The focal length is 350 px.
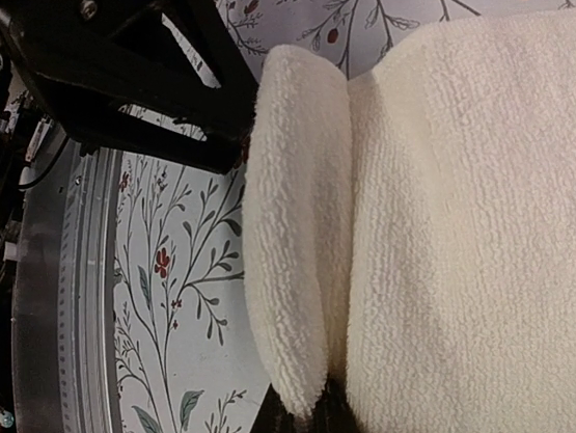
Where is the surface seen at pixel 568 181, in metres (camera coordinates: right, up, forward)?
(0.066, 0.008, 0.065)

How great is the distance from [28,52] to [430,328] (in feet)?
0.43

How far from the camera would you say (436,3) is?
108mm

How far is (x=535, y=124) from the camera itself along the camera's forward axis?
0.238ft

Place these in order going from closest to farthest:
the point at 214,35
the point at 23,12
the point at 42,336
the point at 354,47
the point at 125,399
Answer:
the point at 23,12, the point at 214,35, the point at 354,47, the point at 125,399, the point at 42,336

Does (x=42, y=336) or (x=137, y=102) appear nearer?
(x=137, y=102)

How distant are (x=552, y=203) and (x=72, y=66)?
0.422 ft

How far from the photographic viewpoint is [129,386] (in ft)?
0.60

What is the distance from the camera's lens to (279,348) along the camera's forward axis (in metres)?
0.08

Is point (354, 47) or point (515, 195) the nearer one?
point (515, 195)

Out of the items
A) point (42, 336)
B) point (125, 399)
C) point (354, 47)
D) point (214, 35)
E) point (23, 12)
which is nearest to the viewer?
point (23, 12)

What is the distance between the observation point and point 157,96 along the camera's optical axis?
93mm

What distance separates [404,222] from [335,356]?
0.130 feet

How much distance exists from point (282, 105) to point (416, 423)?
89 mm

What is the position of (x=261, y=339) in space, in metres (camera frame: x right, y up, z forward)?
(-0.007, -0.030, 0.082)

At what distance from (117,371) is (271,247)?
7.11 inches

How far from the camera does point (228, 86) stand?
10.3cm

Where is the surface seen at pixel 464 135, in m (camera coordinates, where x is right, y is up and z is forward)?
(0.047, 0.021, 0.084)

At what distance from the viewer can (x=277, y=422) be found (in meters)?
0.07

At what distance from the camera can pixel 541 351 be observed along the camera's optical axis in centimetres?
6.2

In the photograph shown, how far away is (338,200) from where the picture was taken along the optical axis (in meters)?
0.10

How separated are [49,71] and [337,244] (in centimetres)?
9.6

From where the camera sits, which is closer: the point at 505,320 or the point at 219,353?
the point at 505,320
